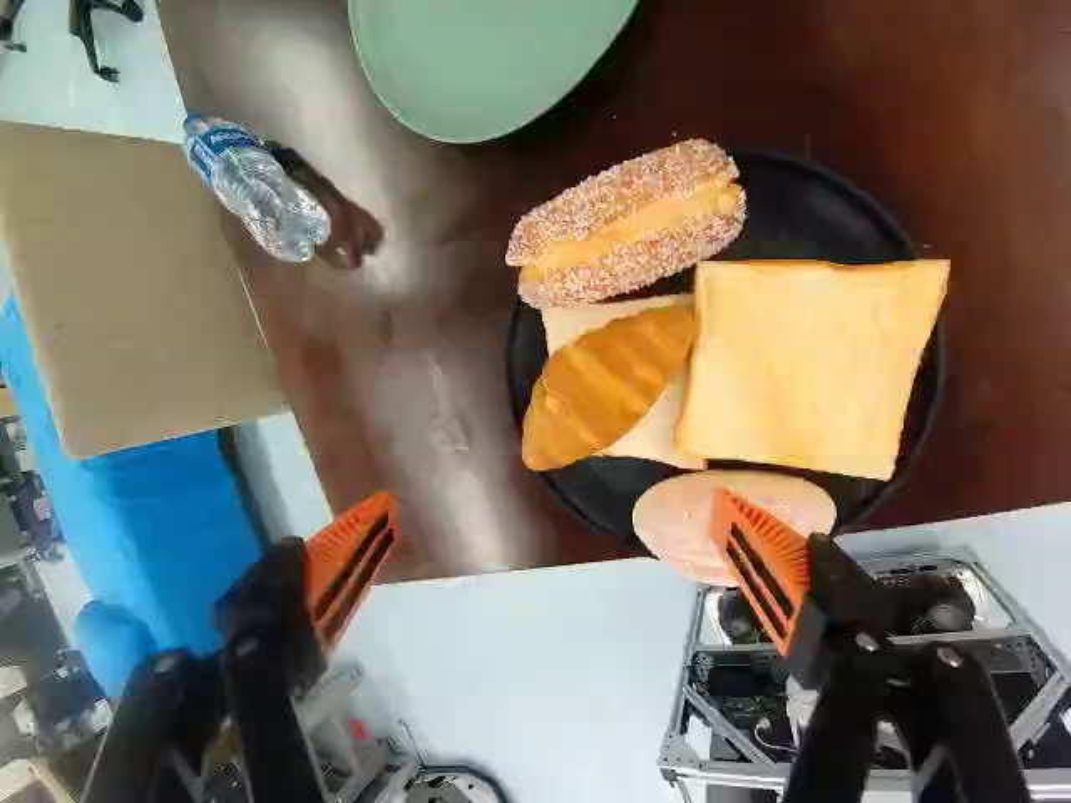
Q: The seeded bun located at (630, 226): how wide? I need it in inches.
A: 2.3 in
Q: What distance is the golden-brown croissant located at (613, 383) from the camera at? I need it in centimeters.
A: 22.3 cm
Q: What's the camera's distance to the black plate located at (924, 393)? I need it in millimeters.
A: 200 mm
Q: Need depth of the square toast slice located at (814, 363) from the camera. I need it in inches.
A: 7.8 in
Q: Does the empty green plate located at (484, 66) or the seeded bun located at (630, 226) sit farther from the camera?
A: The empty green plate
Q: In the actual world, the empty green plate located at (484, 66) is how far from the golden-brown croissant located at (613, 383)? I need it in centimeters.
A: 24.6 cm
